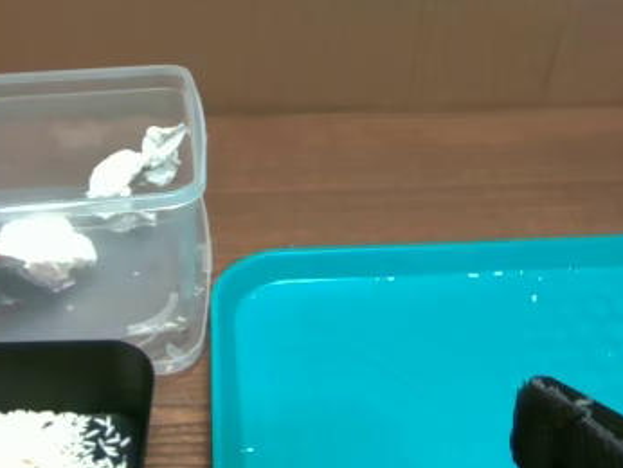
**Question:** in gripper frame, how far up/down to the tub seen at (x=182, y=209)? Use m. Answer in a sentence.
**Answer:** The up/down move of the end effector in its own frame that lines it up with the tub seen at (x=182, y=209) is 0.055 m down.

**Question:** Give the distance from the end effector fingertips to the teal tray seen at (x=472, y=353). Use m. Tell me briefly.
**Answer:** My estimate: 0.263 m.

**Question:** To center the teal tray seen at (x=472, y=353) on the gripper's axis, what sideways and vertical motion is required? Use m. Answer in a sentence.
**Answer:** The gripper should go 0.129 m right and 0.147 m down.

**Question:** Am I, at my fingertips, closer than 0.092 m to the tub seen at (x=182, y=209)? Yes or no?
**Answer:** No.

